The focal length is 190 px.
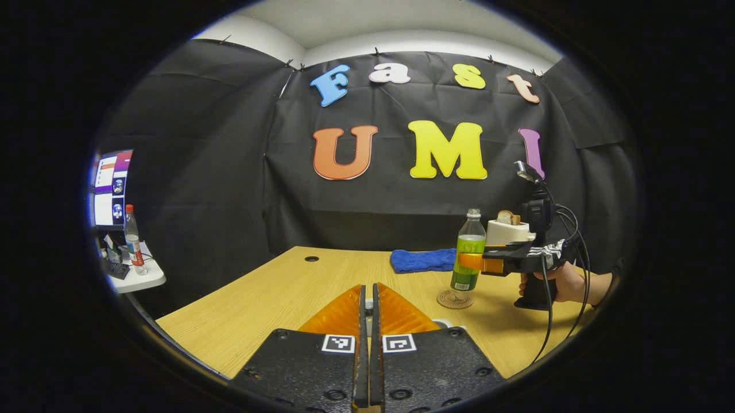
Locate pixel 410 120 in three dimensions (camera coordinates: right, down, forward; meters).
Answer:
(0.202, -0.483, 0.758)

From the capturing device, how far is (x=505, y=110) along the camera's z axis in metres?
0.61

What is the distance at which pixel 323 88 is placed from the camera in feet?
2.83

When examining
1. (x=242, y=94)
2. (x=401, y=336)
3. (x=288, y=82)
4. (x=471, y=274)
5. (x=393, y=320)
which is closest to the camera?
(x=401, y=336)

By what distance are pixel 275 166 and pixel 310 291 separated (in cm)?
73.0

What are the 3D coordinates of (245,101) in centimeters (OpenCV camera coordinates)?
(-64.5, -65.2, 63.8)

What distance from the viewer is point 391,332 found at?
0.08 m

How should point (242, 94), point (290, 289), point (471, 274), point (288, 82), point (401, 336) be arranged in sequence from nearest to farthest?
1. point (401, 336)
2. point (471, 274)
3. point (290, 289)
4. point (242, 94)
5. point (288, 82)

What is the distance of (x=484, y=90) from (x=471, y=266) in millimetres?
1044

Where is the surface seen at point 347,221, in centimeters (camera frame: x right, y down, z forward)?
(-9.0, 5.6, 79.9)

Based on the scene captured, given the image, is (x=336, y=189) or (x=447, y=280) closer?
(x=447, y=280)

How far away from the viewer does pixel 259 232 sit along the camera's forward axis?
2.644 feet

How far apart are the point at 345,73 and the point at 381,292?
1.28m

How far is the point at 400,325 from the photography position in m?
0.08

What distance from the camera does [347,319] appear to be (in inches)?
3.61

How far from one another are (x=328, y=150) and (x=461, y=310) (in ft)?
2.89

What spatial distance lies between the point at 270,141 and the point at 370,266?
2.876ft

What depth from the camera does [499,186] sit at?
655mm

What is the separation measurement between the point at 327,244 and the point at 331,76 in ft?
3.81

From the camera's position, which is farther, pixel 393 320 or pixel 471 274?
pixel 471 274

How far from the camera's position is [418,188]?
0.75 meters

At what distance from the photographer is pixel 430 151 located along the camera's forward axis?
739 millimetres

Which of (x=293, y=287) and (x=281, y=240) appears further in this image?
(x=281, y=240)
